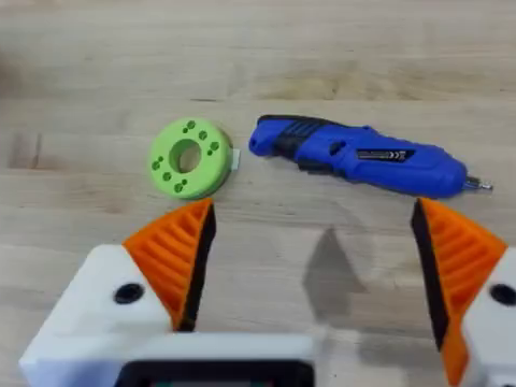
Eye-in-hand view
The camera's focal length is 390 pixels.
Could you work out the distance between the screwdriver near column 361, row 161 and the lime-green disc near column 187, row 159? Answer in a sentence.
The distance from the screwdriver near column 361, row 161 to the lime-green disc near column 187, row 159 is 19.7 cm.

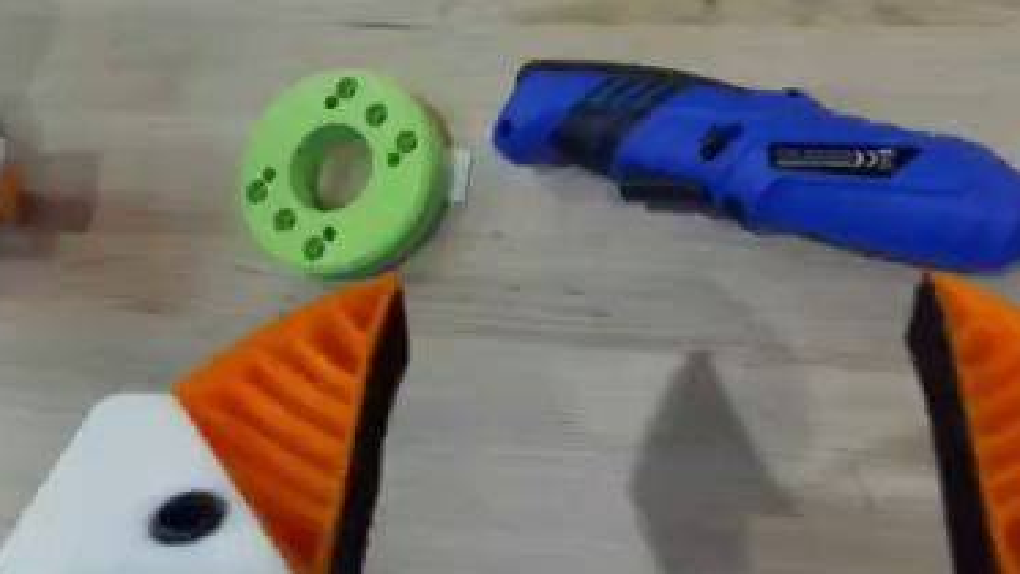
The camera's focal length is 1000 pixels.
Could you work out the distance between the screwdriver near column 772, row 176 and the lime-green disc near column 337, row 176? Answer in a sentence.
The distance from the screwdriver near column 772, row 176 to the lime-green disc near column 337, row 176 is 20.0 cm.

